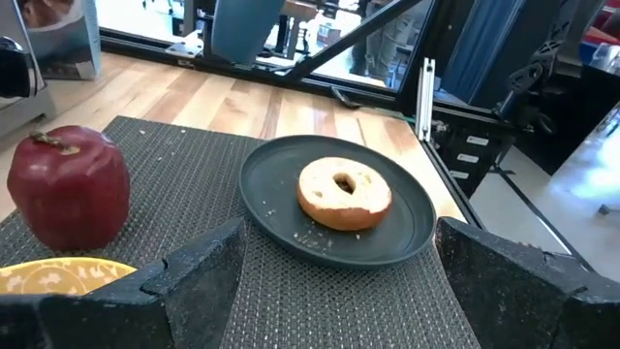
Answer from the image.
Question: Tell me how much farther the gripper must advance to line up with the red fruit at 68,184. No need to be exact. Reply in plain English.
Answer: Projected onto the approach axis, the distance from the fingertips to the red fruit at 68,184 comes to 7 centimeters.

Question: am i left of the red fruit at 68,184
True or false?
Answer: False

